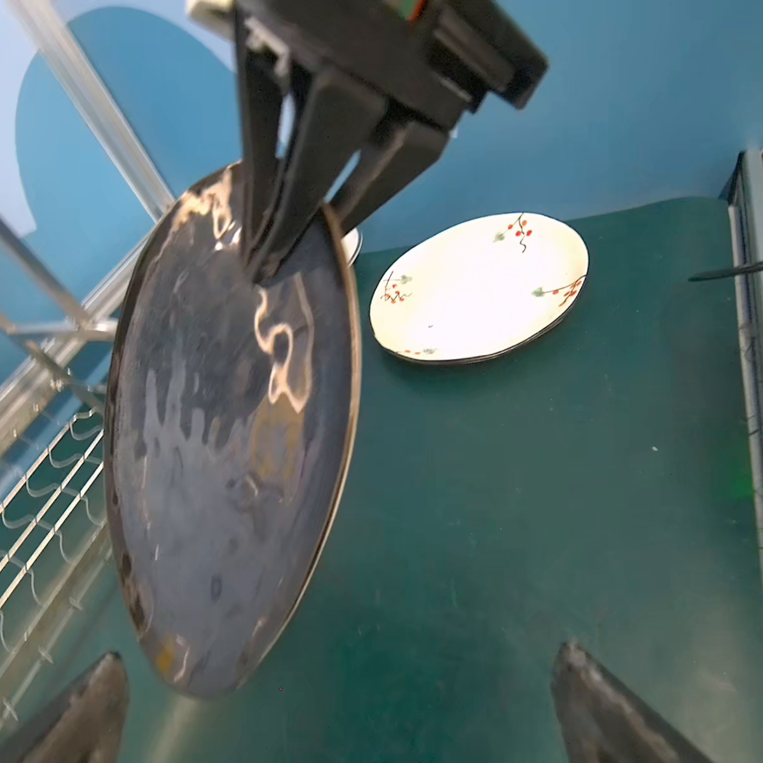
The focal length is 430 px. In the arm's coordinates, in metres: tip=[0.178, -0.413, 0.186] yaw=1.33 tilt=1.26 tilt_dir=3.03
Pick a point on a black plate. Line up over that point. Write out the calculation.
Black plate: pixel (236, 361)
Where the gripper would land: below the image
Gap right in the image ≈ -0.034 m
Gap up in the image ≈ 0.101 m
Image right, in the arm's axes = (cos(yaw), sin(yaw)) = (cos(1.33), sin(1.33)) = (0.238, 0.971)
Image up, in the arm's axes = (-sin(yaw), cos(yaw)) = (-0.971, 0.238)
Move = gap right · image right + gap up · image up = -0.034 · (0.238, 0.971) + 0.101 · (-0.971, 0.238) = (-0.106, -0.009) m
New position = tip + move = (0.178, -0.413) + (-0.106, -0.009) = (0.072, -0.422) m
Length of the move = √((-0.106)² + (-0.009)²) = 0.106 m
Lined up before moving (within 0.02 m)? 0.106 ≥ 0.02, so no
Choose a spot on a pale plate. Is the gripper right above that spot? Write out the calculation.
Pale plate: pixel (477, 290)
Where the gripper would land: below the image
Gap right in the image ≈ 0.090 m
Gap up in the image ≈ 0.333 m
Image right, in the arm's axes = (cos(yaw), sin(yaw)) = (cos(1.33), sin(1.33)) = (0.238, 0.971)
Image up, in the arm's axes = (-sin(yaw), cos(yaw)) = (-0.971, 0.238)
Move = gap right · image right + gap up · image up = 0.090 · (0.238, 0.971) + 0.333 · (-0.971, 0.238) = (-0.302, 0.167) m
New position = tip + move = (0.178, -0.413) + (-0.302, 0.167) = (-0.124, -0.246) m
Length of the move = √((-0.302)² + 0.167²) = 0.345 m
Lined up (within 0.02 m)? 0.345 ≥ 0.02, so no
